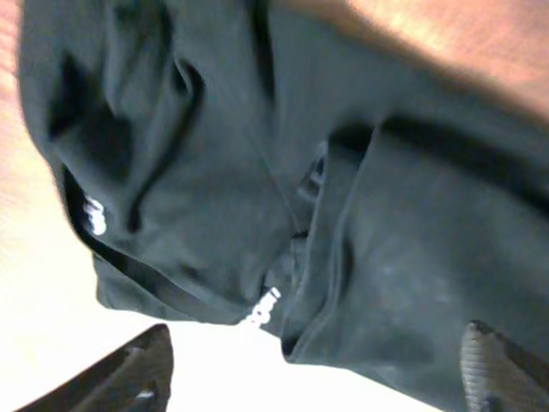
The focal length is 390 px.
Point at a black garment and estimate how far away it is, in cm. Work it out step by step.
Location: (293, 168)
Edge pixels: (309, 362), (402, 62)
Size in pixels = √((402 − 309)² + (362 − 62)²) = 314 px
Physical size ≈ 15.9 cm
Depth = focal length × physical size ÷ size in pixels = 390 × 15.9 ÷ 314 = 19.7 cm
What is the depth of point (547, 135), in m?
0.18
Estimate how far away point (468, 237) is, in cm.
16.9
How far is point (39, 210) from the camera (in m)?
0.30
